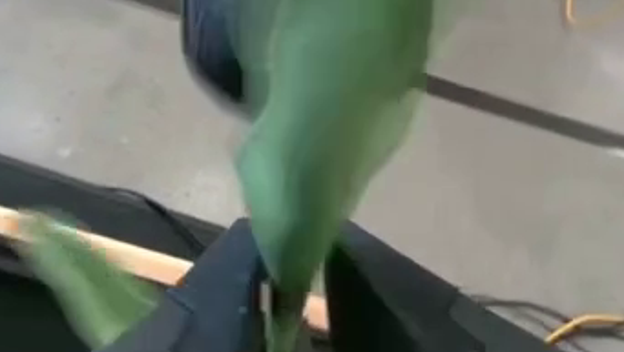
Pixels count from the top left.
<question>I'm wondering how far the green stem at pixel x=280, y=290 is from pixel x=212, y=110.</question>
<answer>Just about 1386 millimetres.</answer>
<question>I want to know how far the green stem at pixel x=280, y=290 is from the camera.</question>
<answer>The depth is 91 millimetres.</answer>
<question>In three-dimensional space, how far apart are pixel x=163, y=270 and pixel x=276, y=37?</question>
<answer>About 281 millimetres apart.</answer>
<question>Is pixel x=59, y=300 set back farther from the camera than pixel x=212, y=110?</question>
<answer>no</answer>
